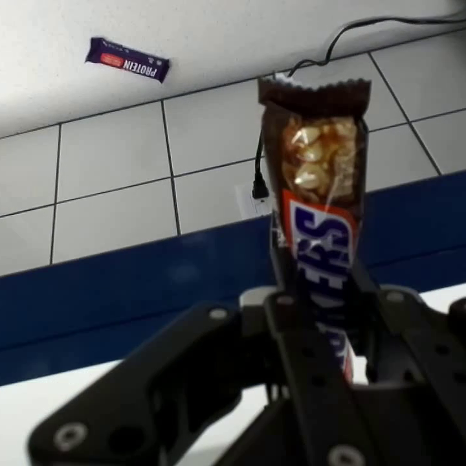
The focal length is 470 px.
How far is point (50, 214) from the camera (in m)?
0.789
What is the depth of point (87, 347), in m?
0.261
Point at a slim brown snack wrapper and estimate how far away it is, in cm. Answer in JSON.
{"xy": [321, 156], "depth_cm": 13.3}
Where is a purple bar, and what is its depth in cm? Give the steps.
Location: (126, 59)
Edges: (89, 48), (168, 70)
Span in the image = √((168 − 89)² + (70 − 48)²) = 82 px
Real span ≈ 13.9 cm
Distance from the camera = focal length × real span / span in the image = 470 × 13.9 / 82 = 79.7 cm
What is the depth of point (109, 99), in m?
0.893
